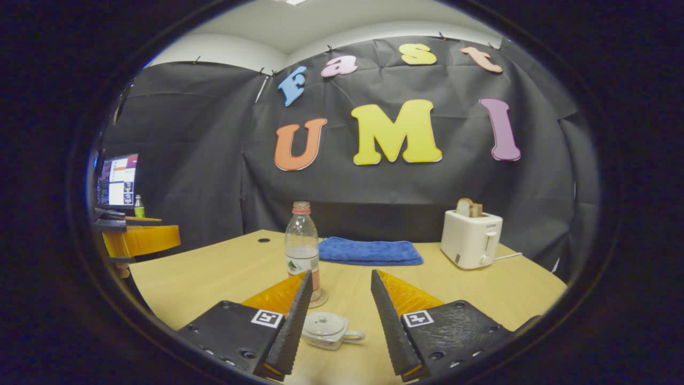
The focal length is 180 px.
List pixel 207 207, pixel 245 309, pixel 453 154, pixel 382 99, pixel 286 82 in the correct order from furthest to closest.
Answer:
1. pixel 286 82
2. pixel 207 207
3. pixel 382 99
4. pixel 453 154
5. pixel 245 309

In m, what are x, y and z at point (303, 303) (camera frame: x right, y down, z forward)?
(-0.028, 0.084, 0.094)

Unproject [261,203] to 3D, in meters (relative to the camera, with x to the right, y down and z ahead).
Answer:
(-0.449, 0.047, 0.856)

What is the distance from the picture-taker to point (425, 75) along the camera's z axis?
54.3cm

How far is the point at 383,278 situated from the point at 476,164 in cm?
60.1

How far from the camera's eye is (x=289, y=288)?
10.4 cm

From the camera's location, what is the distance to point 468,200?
0.425m

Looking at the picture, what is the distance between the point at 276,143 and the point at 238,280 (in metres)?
0.792

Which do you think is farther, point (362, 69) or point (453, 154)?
point (362, 69)

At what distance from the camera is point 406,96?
1.946 feet

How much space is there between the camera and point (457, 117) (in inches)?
19.40

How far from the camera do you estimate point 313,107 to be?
79.5 centimetres

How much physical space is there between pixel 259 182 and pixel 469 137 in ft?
3.307

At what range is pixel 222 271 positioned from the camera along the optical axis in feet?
1.153

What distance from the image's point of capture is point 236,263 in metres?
0.418

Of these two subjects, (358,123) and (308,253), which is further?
(358,123)

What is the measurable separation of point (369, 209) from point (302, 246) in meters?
0.420
